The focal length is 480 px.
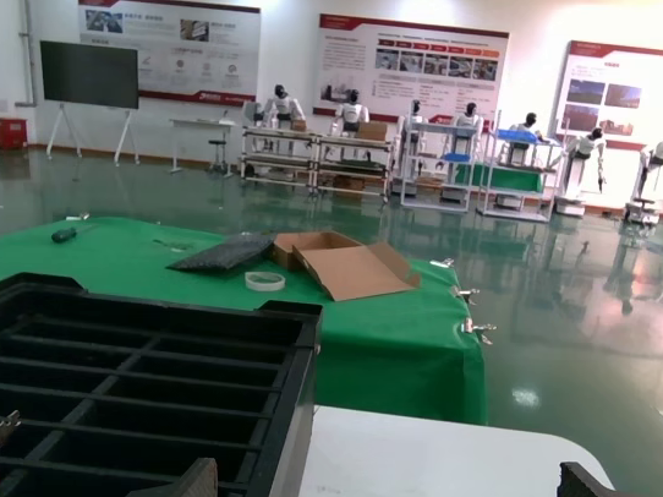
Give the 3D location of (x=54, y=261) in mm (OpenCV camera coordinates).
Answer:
(-633, 30, 1126)

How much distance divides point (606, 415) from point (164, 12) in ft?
24.338

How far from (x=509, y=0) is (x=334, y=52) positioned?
248.0 cm

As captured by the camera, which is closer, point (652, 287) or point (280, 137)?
point (652, 287)

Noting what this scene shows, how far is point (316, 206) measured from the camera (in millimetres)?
6068

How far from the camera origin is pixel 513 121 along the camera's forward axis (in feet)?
22.219

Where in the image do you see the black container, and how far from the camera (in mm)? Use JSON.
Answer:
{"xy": [124, 386], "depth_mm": 415}

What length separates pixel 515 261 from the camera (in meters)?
4.744

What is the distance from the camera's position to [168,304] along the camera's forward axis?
514 mm

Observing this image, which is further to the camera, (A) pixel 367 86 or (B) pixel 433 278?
(A) pixel 367 86

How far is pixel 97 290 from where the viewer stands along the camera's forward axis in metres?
0.980

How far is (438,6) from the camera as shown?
21.718ft

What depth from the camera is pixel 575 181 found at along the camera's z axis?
21.496ft

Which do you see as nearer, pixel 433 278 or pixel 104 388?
pixel 104 388

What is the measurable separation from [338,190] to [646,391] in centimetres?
494.4

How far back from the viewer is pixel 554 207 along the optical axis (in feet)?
22.111

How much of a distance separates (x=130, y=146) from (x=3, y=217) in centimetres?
363.4

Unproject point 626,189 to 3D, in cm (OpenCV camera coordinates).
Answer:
(423.6, -85.6, 663.8)
